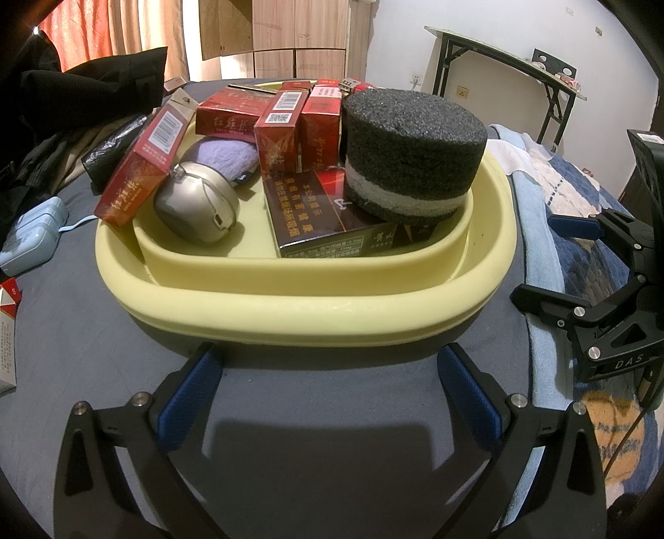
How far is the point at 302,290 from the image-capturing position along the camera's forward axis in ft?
0.319

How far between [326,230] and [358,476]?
0.365ft

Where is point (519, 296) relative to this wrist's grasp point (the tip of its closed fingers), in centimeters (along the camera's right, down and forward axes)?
(12.6, -2.3, 0.2)

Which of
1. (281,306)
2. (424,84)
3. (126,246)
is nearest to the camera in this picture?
(281,306)

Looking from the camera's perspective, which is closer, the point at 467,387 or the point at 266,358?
the point at 467,387

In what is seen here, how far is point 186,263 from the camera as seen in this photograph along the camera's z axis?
92 mm

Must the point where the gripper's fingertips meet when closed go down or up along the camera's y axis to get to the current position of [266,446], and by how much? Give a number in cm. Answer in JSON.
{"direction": "down", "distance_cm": 4.0}

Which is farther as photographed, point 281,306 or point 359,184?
point 359,184

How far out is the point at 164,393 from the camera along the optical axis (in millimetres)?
70

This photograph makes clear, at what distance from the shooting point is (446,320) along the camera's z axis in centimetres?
8.1

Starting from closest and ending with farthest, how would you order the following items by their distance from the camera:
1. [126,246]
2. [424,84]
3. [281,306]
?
[281,306] < [126,246] < [424,84]

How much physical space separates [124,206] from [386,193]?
129 mm

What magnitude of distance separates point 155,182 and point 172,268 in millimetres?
44

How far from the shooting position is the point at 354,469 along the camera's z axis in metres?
0.089

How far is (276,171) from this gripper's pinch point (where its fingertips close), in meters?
0.099

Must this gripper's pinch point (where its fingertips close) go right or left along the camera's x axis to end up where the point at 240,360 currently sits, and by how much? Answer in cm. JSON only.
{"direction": "left", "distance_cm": 4.1}

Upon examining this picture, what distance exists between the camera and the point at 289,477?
0.086 meters

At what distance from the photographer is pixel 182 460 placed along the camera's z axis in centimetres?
8.3

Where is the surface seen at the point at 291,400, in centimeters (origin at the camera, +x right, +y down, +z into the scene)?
(-1.6, 5.5, 10.6)

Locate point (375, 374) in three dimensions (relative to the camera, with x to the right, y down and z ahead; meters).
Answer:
(0.023, 0.045, 0.114)

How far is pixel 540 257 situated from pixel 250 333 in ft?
0.715

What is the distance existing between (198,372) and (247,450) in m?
0.042

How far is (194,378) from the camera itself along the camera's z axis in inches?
3.36

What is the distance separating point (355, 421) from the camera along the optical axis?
0.333 ft

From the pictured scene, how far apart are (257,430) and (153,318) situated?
0.066 metres

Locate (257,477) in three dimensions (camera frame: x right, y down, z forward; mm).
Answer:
(-30, 88, 84)
